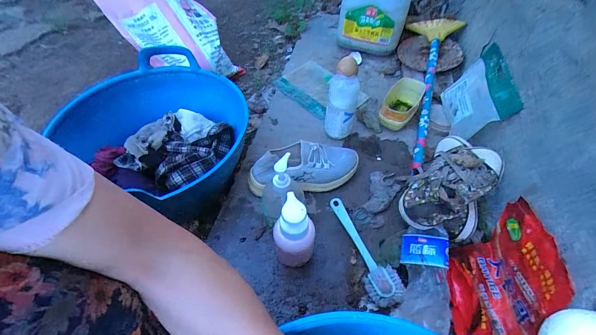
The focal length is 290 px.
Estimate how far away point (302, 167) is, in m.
0.555
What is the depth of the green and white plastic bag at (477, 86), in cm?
66.3
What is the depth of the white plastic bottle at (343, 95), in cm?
62.6
